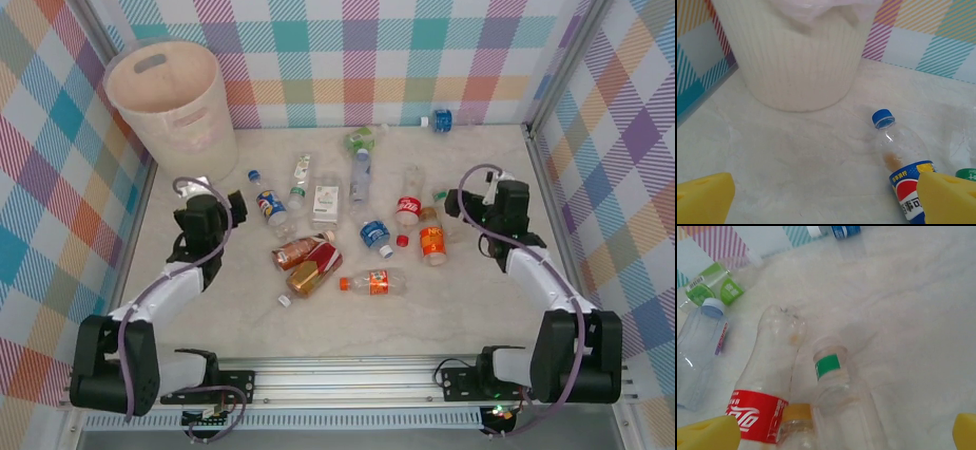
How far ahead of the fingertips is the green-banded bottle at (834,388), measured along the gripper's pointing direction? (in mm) 104 mm
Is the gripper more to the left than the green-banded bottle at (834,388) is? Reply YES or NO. NO
